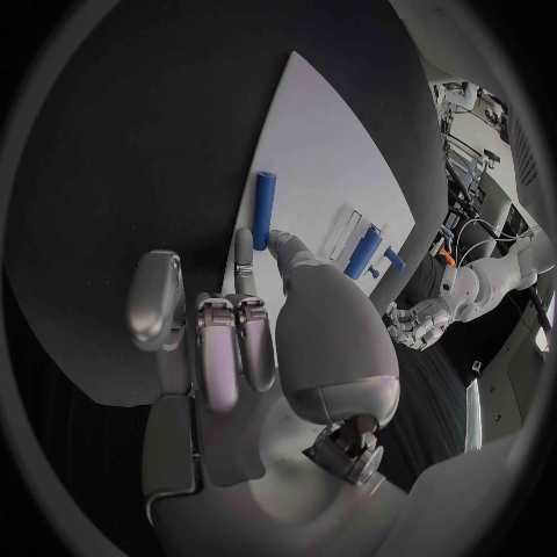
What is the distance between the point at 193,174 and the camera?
0.092m

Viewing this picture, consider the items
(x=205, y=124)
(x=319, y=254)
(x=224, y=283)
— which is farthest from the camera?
(x=319, y=254)

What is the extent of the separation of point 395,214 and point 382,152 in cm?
11.3

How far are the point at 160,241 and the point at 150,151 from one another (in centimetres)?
5.7

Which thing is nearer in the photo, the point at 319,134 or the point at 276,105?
the point at 276,105

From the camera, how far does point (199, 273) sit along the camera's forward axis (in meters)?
0.138

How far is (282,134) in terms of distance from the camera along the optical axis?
9.8cm

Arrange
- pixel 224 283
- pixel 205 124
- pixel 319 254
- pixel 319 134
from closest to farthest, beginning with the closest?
pixel 205 124
pixel 319 134
pixel 224 283
pixel 319 254

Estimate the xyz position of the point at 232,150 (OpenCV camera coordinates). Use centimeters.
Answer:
(-3.0, -7.2, 9.4)

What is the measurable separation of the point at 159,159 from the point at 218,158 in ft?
0.137

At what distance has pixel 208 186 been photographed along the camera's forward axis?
101 mm

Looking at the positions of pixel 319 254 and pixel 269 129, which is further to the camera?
pixel 319 254

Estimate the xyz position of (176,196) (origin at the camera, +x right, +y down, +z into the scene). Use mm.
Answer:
(-71, -48, 95)

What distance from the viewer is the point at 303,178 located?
125mm

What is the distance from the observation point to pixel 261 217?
0.120 meters

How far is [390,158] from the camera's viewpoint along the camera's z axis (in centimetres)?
15.1

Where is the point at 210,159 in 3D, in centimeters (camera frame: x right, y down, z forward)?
(-4.5, -6.6, 9.2)

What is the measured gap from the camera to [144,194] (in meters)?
0.082

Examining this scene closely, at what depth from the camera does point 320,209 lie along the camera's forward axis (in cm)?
15.2

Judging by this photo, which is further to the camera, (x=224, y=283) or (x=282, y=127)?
(x=224, y=283)

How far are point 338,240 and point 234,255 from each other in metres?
0.120

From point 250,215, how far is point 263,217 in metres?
0.014

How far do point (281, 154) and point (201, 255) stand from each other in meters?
0.096
